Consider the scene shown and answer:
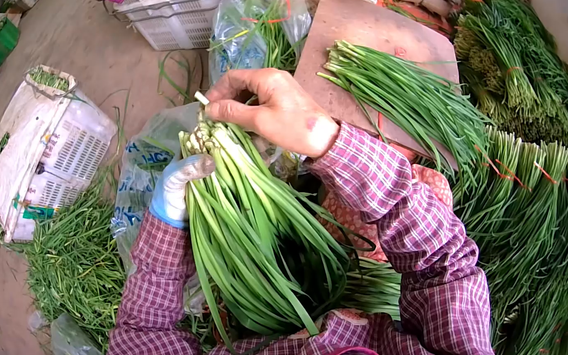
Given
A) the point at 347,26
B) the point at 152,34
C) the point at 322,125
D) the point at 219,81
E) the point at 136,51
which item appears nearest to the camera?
the point at 322,125

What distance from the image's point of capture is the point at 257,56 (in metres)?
0.58

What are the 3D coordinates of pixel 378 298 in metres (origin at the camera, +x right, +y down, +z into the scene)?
(0.163, 0.198, 0.368)

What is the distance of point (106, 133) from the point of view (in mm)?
827

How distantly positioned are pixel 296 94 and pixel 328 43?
402mm

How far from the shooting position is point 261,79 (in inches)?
8.38

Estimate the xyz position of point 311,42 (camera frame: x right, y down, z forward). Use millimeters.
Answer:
(72, -305, 521)

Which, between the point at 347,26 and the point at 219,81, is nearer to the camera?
the point at 219,81

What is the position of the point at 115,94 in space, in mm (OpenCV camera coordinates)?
(-774, -399, 952)

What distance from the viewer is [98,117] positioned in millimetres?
725

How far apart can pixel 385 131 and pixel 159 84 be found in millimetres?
906

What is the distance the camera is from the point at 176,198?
0.26 metres

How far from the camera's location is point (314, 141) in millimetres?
209

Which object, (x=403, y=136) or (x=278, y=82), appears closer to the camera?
(x=278, y=82)

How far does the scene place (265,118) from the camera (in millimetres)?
208

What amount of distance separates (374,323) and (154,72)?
3.836 feet

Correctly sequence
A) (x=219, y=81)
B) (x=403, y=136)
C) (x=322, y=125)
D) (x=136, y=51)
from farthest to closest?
1. (x=136, y=51)
2. (x=403, y=136)
3. (x=219, y=81)
4. (x=322, y=125)

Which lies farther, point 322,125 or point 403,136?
point 403,136

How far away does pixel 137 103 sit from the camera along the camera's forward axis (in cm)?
92.0

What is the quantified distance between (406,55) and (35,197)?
1211mm

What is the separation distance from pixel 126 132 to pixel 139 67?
1.169ft

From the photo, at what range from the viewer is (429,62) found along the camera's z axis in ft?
1.73

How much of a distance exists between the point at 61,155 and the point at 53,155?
35mm
